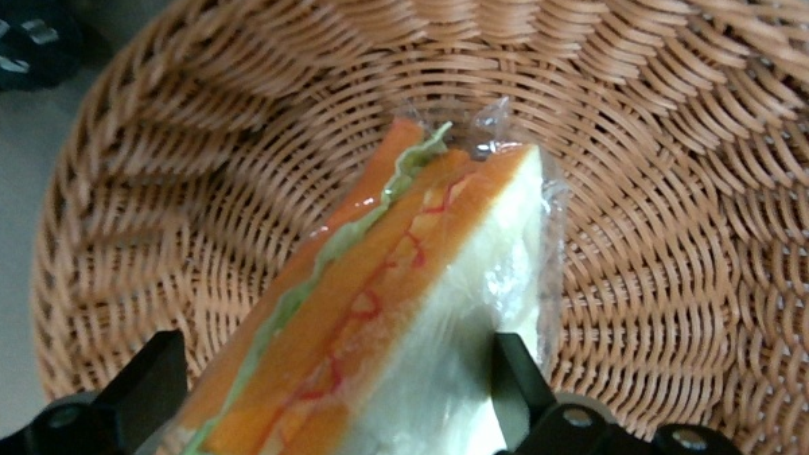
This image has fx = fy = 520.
Distance between end-effector fingertips and the sandwich at <393, 317>? Use cm.
Answer:
around 4.4 cm
